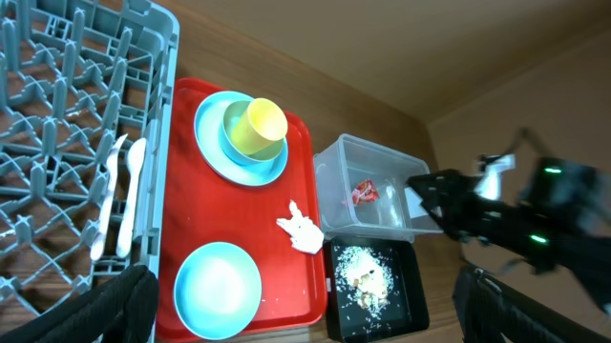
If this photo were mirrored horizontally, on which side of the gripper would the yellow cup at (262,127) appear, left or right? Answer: right
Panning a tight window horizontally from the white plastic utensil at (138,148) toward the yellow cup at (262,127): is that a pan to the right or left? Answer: right
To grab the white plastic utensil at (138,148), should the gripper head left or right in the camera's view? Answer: left
